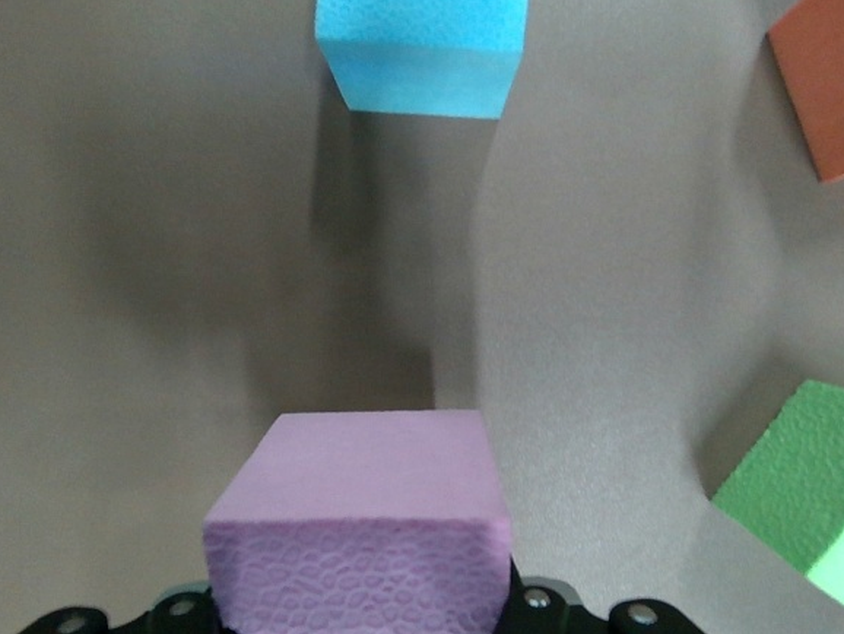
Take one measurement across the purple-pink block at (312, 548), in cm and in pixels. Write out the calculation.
Physical span ≈ 5.7 cm
Endpoints: (205, 548), (510, 548)
Span in the image = 510 − 205 = 305 px
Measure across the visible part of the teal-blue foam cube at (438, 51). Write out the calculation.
Physical span ≈ 5.8 cm
Endpoints: (323, 51), (522, 51)
Span in the image = 522 − 323 = 199 px
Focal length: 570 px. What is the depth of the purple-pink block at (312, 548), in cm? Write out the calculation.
Distance from the camera = focal length × physical span ÷ span in the image = 570 × 5.7 ÷ 305 = 10.7 cm
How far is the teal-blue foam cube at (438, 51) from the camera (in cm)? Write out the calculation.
Distance from the camera = focal length × physical span ÷ span in the image = 570 × 5.8 ÷ 199 = 16.6 cm
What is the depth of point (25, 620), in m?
0.23
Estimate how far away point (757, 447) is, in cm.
21.3
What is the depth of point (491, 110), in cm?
20.4
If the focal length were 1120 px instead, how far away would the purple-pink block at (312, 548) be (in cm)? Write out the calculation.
Distance from the camera = focal length × physical span ÷ span in the image = 1120 × 5.7 ÷ 305 = 20.9 cm
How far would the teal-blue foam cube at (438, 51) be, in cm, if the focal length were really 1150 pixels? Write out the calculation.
Distance from the camera = focal length × physical span ÷ span in the image = 1150 × 5.8 ÷ 199 = 33.5 cm
